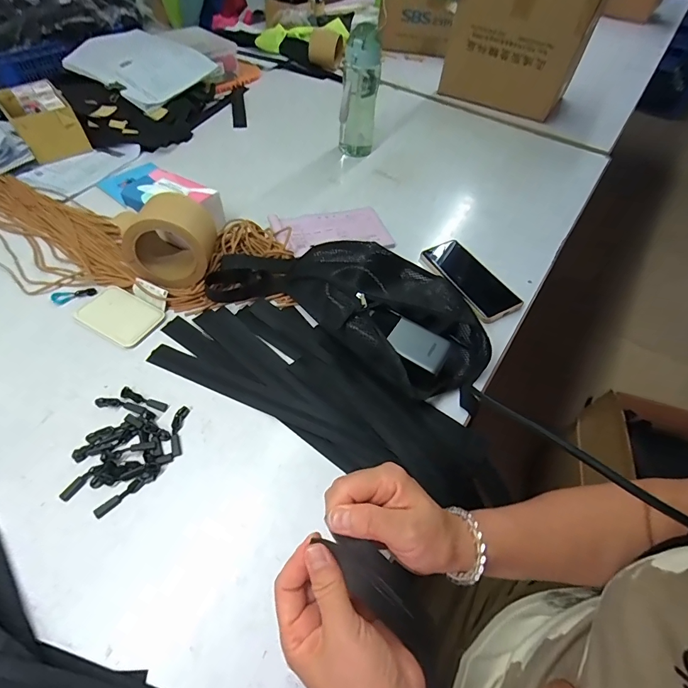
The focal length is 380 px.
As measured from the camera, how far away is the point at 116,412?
16.89 inches

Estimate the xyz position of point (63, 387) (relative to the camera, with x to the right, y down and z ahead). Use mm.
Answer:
(-327, 51, 446)

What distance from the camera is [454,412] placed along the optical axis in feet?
1.517

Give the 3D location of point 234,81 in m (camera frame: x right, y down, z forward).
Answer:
(-0.272, -0.654, 0.952)

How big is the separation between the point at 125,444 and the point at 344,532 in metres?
0.272

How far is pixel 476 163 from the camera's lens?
1.146 meters

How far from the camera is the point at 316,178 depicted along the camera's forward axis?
2.522ft

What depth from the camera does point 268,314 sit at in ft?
1.727

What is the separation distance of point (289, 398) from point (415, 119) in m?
1.024

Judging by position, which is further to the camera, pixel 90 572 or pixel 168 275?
pixel 168 275

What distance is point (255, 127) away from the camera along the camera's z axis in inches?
33.68

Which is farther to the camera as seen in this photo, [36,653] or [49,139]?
[49,139]

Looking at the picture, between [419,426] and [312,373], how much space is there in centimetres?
14.4

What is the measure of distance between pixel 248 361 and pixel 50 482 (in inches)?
9.13

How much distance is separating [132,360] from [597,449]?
3.486ft

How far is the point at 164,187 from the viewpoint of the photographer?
0.570 m

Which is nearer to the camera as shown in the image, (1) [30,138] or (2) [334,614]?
(2) [334,614]

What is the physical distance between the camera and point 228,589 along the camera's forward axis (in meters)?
0.343

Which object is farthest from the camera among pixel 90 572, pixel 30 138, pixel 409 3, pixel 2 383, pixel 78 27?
pixel 78 27

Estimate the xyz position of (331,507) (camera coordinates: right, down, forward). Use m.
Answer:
(-0.009, 0.118, 0.275)

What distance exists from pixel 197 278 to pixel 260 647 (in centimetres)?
41.8

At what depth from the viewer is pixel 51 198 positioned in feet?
2.092

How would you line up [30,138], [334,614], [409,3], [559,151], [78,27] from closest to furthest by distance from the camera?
[334,614]
[30,138]
[559,151]
[409,3]
[78,27]
